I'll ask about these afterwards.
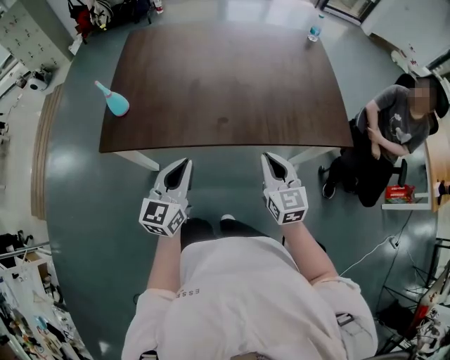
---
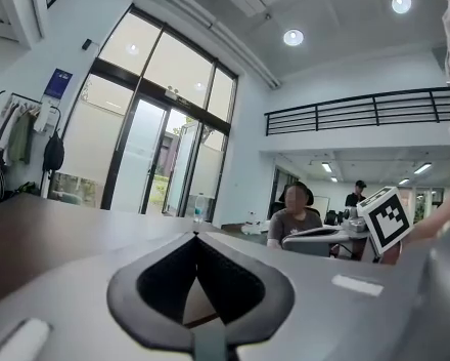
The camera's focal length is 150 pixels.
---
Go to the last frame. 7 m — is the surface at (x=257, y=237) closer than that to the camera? Yes
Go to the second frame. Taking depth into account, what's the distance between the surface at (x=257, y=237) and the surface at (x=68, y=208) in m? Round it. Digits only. 4.1
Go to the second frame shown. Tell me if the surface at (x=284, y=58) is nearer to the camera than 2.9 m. No
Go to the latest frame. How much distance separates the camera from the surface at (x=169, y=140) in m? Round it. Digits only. 3.3
